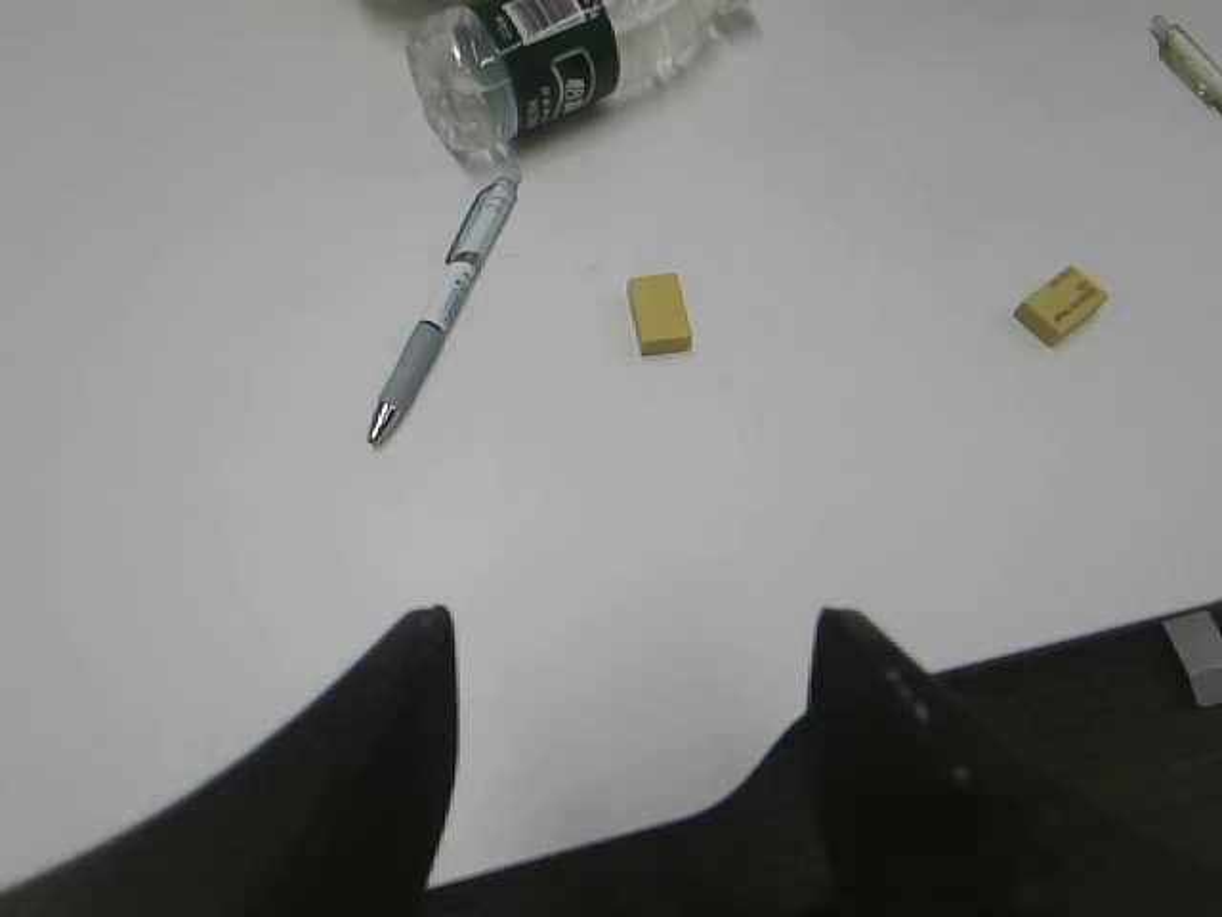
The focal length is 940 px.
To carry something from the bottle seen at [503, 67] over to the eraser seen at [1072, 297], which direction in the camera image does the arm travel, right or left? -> Right
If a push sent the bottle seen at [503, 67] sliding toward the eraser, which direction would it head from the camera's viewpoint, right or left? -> Right
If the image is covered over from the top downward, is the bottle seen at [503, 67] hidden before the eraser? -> Yes
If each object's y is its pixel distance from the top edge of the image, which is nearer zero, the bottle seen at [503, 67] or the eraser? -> The bottle
